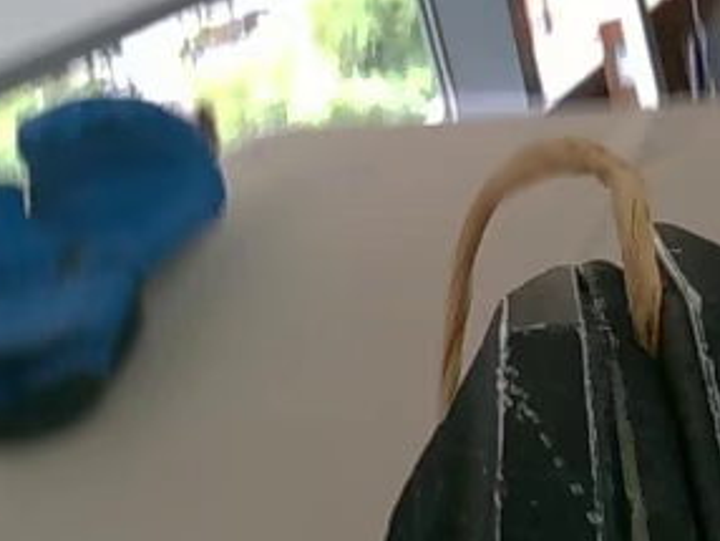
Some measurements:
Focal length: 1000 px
When you look at this photo, can you tell me which of the two, the surface at <39, 398> or the surface at <64, 31>, is positioned farther away from the camera that took it? Use a full sentence.
Of the surface at <39, 398> and the surface at <64, 31>, the one sitting further away is the surface at <64, 31>.
How do the surface at <698, 376> and the surface at <185, 177> compare, which is closer to the camera? Use a full sentence.
In the comparison between the surface at <698, 376> and the surface at <185, 177>, the closer to the camera is the surface at <698, 376>.
Can you tell how far the surface at <142, 358> is from the camera? Roughly is fine. Use a full sentence.
From where the picture was taken, the surface at <142, 358> is about 56 centimetres away.
Which is closer to the camera if you compare the surface at <688, 260> and the surface at <197, 6>? Use a full sentence.
In the depth comparison of the surface at <688, 260> and the surface at <197, 6>, the closer one is the surface at <688, 260>.
